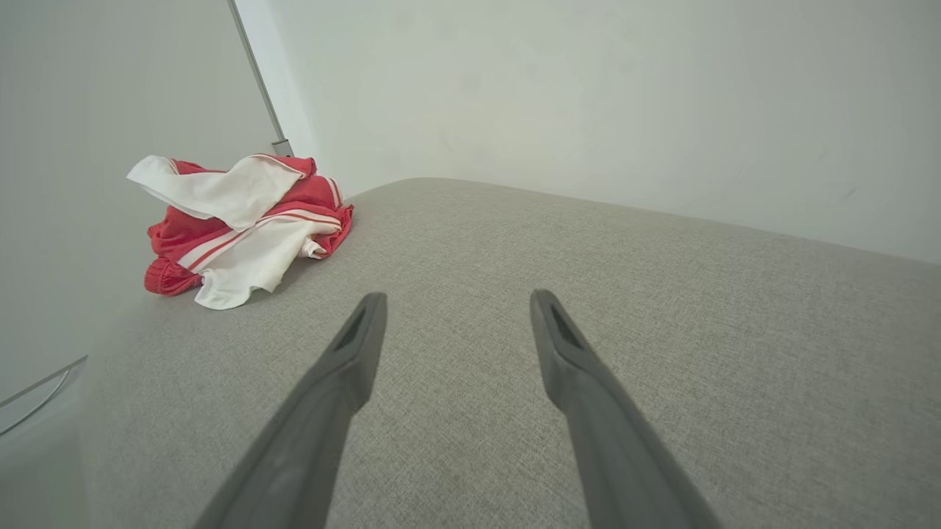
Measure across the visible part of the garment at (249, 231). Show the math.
True size ≈ 18.5 cm
Edge pixels: (148, 233), (348, 230)
Size in pixels = √((348 - 148)² + (233 - 230)²) = 200 px
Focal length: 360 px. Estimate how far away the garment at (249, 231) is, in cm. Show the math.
Distance = focal length · true size / size in pixels = 360 · 18.5 / 200 = 33.3 cm
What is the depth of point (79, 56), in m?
0.67
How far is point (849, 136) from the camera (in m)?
0.35
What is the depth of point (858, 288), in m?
0.20
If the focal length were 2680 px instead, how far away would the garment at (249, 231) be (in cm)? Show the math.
Distance = focal length · true size / size in pixels = 2680 · 18.5 / 200 = 247.9 cm
